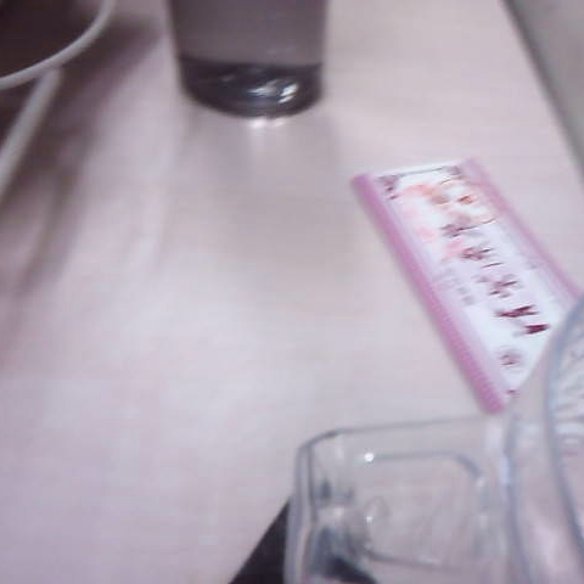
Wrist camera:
Q: Locate the pink-bordered printed card first; is the smoky-grey bottle on its left or right side in the image?
A: Left
Q: To get the smoky-grey bottle onto the pink-bordered printed card, is the required image direction down or up?
A: Down
Q: i'm wondering: would 30 centimeters forward take the fingertips past the smoky-grey bottle? Write 1 for yes and 0 for no.
A: 1
